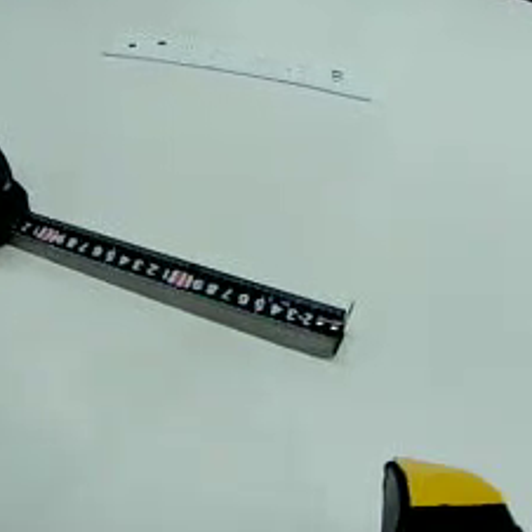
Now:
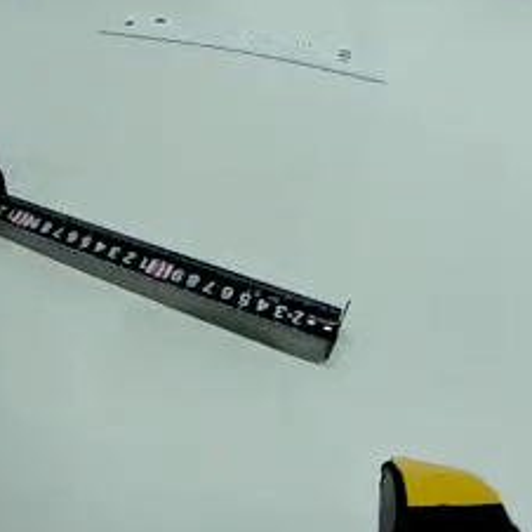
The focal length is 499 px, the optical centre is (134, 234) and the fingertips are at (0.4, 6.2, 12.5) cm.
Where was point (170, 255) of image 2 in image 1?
[190, 266]
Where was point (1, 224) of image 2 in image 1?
[26, 240]
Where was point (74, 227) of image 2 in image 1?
[98, 242]
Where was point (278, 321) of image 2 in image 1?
[291, 323]
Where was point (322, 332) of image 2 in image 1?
[329, 332]
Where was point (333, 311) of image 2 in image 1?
[338, 313]
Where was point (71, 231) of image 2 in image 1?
[96, 246]
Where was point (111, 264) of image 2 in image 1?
[136, 276]
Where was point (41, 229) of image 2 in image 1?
[66, 244]
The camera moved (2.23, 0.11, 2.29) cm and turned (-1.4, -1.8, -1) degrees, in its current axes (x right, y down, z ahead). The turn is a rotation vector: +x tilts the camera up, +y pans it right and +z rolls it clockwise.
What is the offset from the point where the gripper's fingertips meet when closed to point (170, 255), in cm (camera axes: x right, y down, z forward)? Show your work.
In image 1: (190, 266)
Lens distortion: small
Without the rotation = (190, 266) rotated by (1.4, 1.8, 1) degrees = (205, 255)
Disparity in x = 205 − 170 = 35 px
Pixels from centre = 205 − 134 = 71 px
Depth = (focal length × move right − pixels from centre × move ahead) ÷ disparity = (499 × 2.23 − 71 × 2.29) ÷ 35 = (1112.77 − 162.59) ÷ 35 = 950.18 ÷ 35 = 27.1 cm
Right of the camera = (x − centre x) × depth ÷ focal length = (170 − 134) × 27.1 ÷ 499 = 2.0 cm
Down from the camera = (y − centre y) × depth ÷ focal length = (255 − 234) × 27.1 ÷ 499 = 1.1 cm
Offset = (right, down, depth) − fingertips = (2.0, 1.1, 27.1) − (0.4, 6.2, 12.5) = (1.6, -5.1, 14.6) cm
Between the fingers? no
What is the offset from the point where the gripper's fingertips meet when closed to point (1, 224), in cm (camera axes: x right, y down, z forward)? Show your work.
In image 1: (26, 240)
Lens distortion: small
Without the rotation = (26, 240) rotated by (1.4, 1.8, 1) degrees = (42, 226)
Disparity in x = 42 − 1 = 41 px
Pixels from centre = 42 − 134 = -92 px
Depth = (focal length × move right − pixels from centre × move ahead) ÷ disparity = (499 × 2.23 − (-92) × 2.29) ÷ 41 = (1112.77 − (-210.68)) ÷ 41 = 1323.45 ÷ 41 = 32.3 cm
Right of the camera ≈ -8.8 cm
Down from the camera ≈ -0.6 cm
Offset = (right, down, depth) − fingertips = (-8.8, -0.6, 32.3) − (0.4, 6.2, 12.5) = (-9.2, -6.8, 19.8) cm
Between the fingers? no
